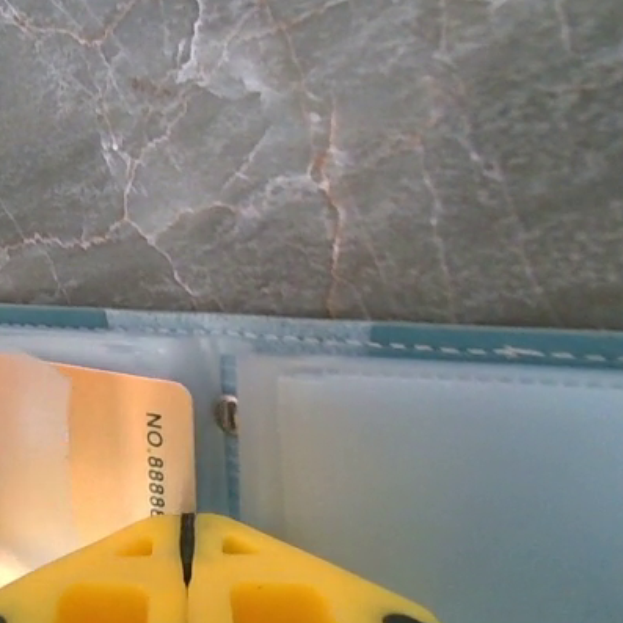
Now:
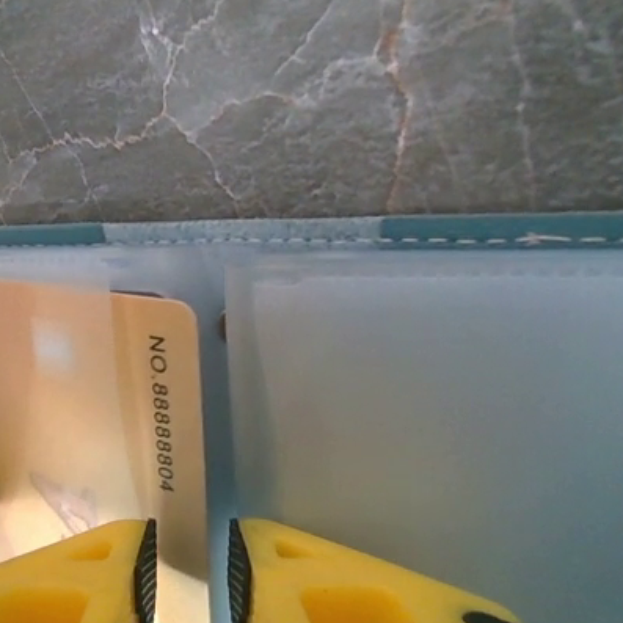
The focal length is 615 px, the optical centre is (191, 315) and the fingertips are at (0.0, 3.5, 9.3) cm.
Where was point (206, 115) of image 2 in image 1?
[163, 221]
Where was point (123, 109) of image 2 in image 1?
[88, 213]
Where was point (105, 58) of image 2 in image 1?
[71, 169]
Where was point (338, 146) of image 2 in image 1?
[282, 251]
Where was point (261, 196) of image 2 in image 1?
[216, 293]
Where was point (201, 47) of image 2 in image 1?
[156, 162]
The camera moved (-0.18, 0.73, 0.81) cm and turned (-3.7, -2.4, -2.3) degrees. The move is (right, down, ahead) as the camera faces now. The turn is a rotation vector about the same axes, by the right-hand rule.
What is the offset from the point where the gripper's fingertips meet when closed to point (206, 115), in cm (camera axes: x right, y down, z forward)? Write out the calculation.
In image 1: (163, 221)
Lens distortion: small
With the camera's turn undone = (163, 221) rotated by (3.7, 2.4, 2.3) degrees = (193, 179)
Disparity in y = 179 − 115 = 64 px
Pixels from centre = 179 − 315 = -136 px
Depth = (focal length × move down − pixels from centre × move ahead) / disparity = (615 × 0.73 − (-136) × 0.81) / 64 = (448.95 − (-110.16)) / 64 = 559.11 / 64 = 8.7 cm
Right of the camera = (x − centre x) × depth / focal length = (206 − 191) × 8.7 / 615 = 0.2 cm
Down from the camera = (y − centre y) × depth / focal length = (115 − 315) × 8.7 / 615 = -2.8 cm
Offset = (right, down, depth) − fingertips = (0.2, -2.8, 8.7) − (0.0, 3.5, 9.3) = (0.2, -6.3, -0.6) cm
Between the fingers? no
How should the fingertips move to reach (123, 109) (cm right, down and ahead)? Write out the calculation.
In image 1: (88, 213)
Lens distortion: small
With the camera's turn undone = (88, 213) rotated by (3.7, 2.4, 2.3) degrees = (118, 169)
Disparity in y = 169 − 109 = 60 px
Pixels from centre = 169 − 315 = -146 px
Depth = (focal length × move down − pixels from centre × move ahead) / disparity = (615 × 0.73 − (-146) × 0.81) / 60 = (448.95 − (-118.26)) / 60 = 567.21 / 60 = 9.5 cm
Right of the camera = (x − centre x) × depth / focal length = (123 − 191) × 9.5 / 615 = -1.1 cm
Down from the camera = (y − centre y) × depth / focal length = (109 − 315) × 9.5 / 615 = -3.2 cm
Offset = (right, down, depth) − fingertips = (-1.1, -3.2, 9.5) − (0.0, 3.5, 9.3) = (-1.1, -6.7, 0.2) cm
Between the fingers? no
